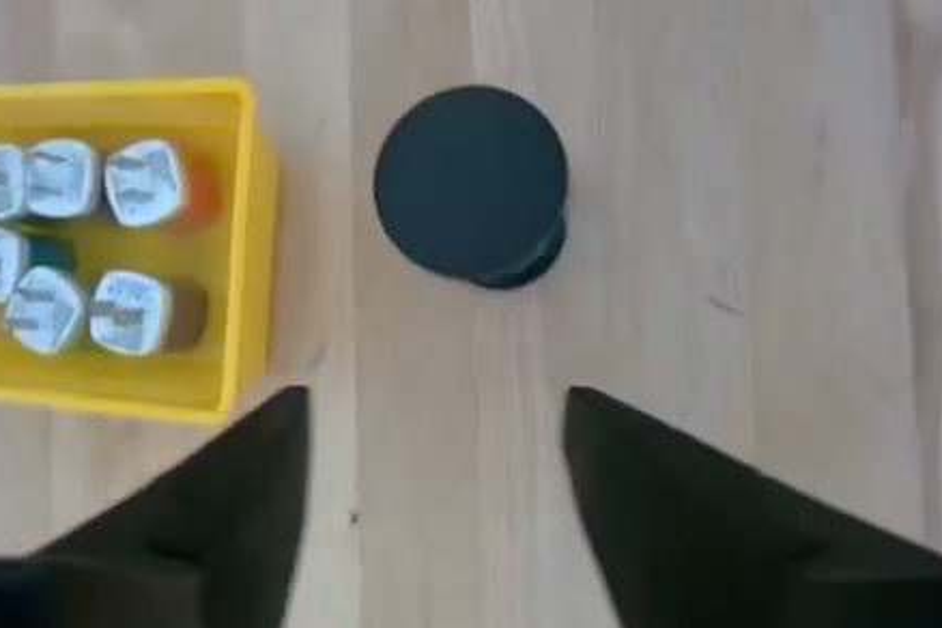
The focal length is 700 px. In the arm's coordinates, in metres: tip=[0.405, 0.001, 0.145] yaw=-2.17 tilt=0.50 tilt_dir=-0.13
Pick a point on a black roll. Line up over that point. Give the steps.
Black roll: at (469, 188)
Spot straight below the gripper: (499, 379)
Offset right in the picture ~ 0.002 m
Offset up in the picture ~ 0.045 m
Picture right, in the arm's axes = (cos(yaw), sin(yaw)) = (cos(-2.17), sin(-2.17)) = (-0.564, -0.826)
Picture up, in the arm's axes = (-sin(yaw), cos(yaw)) = (0.826, -0.564)
Move = offset right * picture right + offset up * picture up = 0.002 * (-0.564, -0.826) + 0.045 * (0.826, -0.564) = (0.036, -0.027) m
Target = tip + move = (0.405, 0.001) + (0.036, -0.027) = (0.441, -0.026) m
Length of the move = sqrt(0.036**2 + (-0.027)**2) = 0.045 m
Lined up before moving (within 0.02 m)? 0.045 >= 0.02, so no
